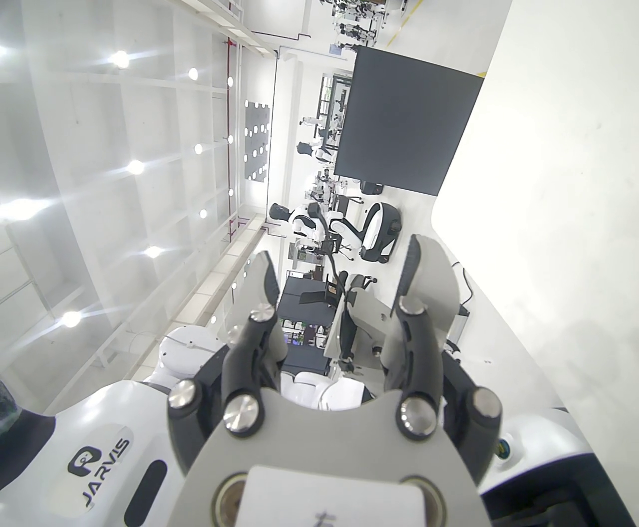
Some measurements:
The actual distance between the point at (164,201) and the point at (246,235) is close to 8.1 ft.
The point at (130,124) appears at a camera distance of 12.4 ft.
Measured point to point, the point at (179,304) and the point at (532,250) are 22.0 ft apart.
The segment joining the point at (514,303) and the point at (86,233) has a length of 16.6 ft.
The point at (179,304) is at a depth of 18.5 ft.
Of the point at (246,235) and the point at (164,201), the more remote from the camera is the point at (246,235).
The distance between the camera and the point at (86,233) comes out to 11.2 ft.
